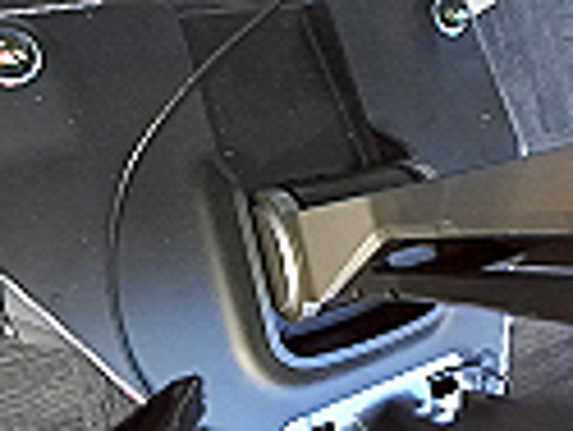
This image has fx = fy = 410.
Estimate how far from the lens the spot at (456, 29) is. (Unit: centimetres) 59.3 centimetres
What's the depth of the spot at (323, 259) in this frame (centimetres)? 31.7 centimetres
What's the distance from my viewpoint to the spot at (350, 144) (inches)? 20.8 inches
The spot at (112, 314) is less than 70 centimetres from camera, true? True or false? true
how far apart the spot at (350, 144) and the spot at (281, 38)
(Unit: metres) 0.167 metres
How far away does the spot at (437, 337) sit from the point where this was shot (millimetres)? 482 millimetres
